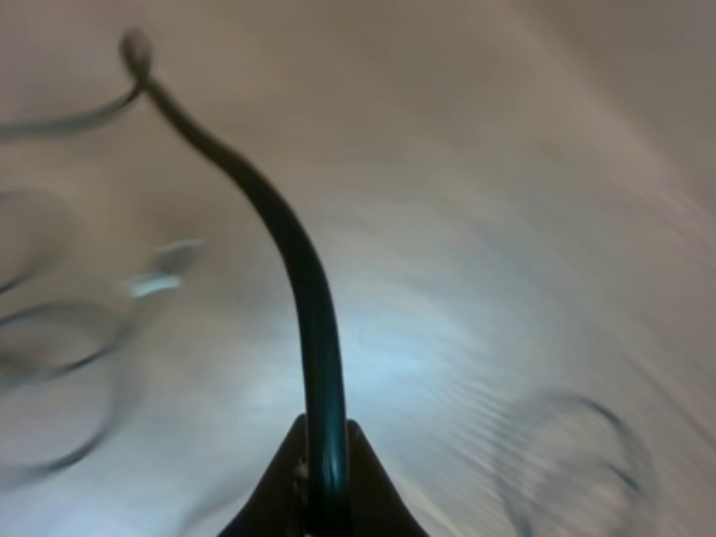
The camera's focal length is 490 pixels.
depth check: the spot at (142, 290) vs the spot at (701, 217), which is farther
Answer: The spot at (701, 217)
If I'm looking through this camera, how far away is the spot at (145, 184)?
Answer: 36.4 centimeters
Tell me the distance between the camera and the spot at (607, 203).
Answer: 44.8 centimeters
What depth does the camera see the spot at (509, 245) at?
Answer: 42.6 centimeters
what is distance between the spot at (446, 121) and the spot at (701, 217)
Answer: 26.4 centimeters
